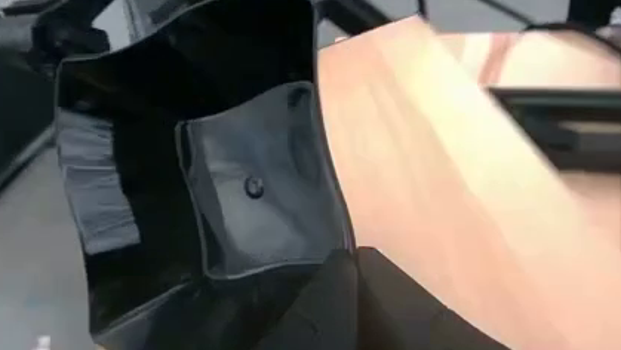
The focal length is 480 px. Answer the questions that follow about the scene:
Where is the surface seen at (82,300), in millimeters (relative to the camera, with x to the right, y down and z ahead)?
(-726, 399, 1507)

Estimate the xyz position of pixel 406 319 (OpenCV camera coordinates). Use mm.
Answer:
(14, 22, 71)

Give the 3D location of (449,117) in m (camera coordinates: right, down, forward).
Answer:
(0.065, -0.026, 0.225)

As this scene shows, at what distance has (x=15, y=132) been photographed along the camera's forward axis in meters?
2.05

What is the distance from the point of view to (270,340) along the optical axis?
63 millimetres

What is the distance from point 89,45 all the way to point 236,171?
42.5 cm

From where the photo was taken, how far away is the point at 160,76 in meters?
0.15

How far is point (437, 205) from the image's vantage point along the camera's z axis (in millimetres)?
194

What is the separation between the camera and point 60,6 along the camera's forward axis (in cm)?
47.9

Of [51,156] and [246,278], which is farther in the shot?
[51,156]

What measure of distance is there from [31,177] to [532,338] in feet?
7.47

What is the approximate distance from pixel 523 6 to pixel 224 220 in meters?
2.08

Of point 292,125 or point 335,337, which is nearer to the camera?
point 335,337

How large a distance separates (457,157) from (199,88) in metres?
0.11

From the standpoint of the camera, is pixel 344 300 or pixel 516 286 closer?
pixel 344 300

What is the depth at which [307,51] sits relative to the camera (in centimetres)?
14.1

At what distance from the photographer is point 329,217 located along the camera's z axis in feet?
0.47

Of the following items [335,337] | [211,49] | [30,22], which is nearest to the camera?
[335,337]

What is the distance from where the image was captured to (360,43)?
286 mm

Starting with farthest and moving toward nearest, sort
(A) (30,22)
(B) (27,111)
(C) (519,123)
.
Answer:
1. (B) (27,111)
2. (A) (30,22)
3. (C) (519,123)

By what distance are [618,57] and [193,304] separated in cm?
44.0

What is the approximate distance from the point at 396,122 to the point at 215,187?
0.11m

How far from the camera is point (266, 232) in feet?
0.51
